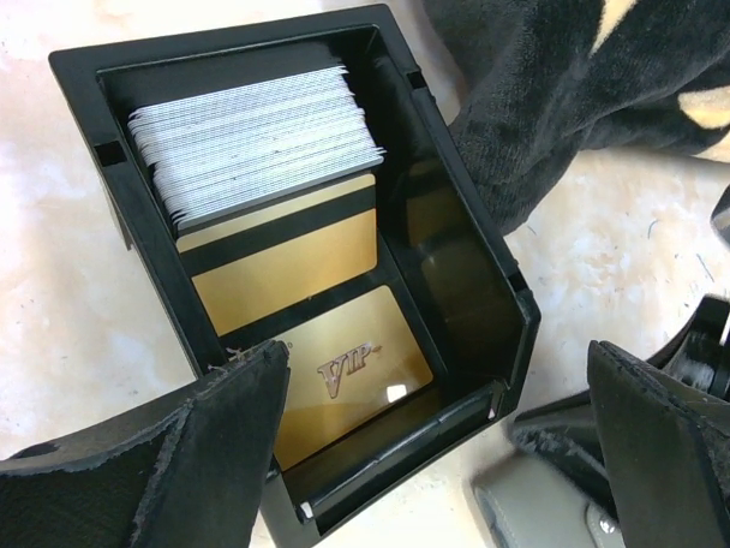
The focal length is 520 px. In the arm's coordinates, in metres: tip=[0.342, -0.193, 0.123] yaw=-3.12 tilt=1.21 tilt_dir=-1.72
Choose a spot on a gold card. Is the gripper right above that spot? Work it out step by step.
Gold card: pixel (358, 363)
Where the gripper would land: (345, 392)
Error right in the image ≈ 0.005 m
Error up in the image ≈ 0.015 m
Image right, in the arm's axes = (cos(yaw), sin(yaw)) = (cos(-3.12), sin(-3.12)) = (-1.000, -0.022)
Image up, in the arm's axes = (-sin(yaw), cos(yaw)) = (0.022, -1.000)
Move = error right × image right + error up × image up = 0.005 × (-1.000, -0.022) + 0.015 × (0.022, -1.000) = (-0.005, -0.015) m
Goal = tip + move = (0.342, -0.193) + (-0.005, -0.015) = (0.337, -0.208) m
Length of the move = √((-0.005)² + (-0.015)²) = 0.016 m
Lined up (within 0.02 m)? 0.016 < 0.02, so yes
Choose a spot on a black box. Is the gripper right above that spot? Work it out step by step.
Black box: pixel (447, 269)
Where the gripper would land: (345, 392)
Error right in the image ≈ 0.032 m
Error up in the image ≈ 0.051 m
Image right, in the arm's axes = (cos(yaw), sin(yaw)) = (cos(-3.12), sin(-3.12)) = (-1.000, -0.022)
Image up, in the arm's axes = (-sin(yaw), cos(yaw)) = (0.022, -1.000)
Move = error right × image right + error up × image up = 0.032 × (-1.000, -0.022) + 0.051 × (0.022, -1.000) = (-0.031, -0.052) m
Goal = tip + move = (0.342, -0.193) + (-0.031, -0.052) = (0.311, -0.245) m
Length of the move = √((-0.031)² + (-0.052)²) = 0.061 m
Lined up (within 0.02 m)? 0.061 ≥ 0.02, so no
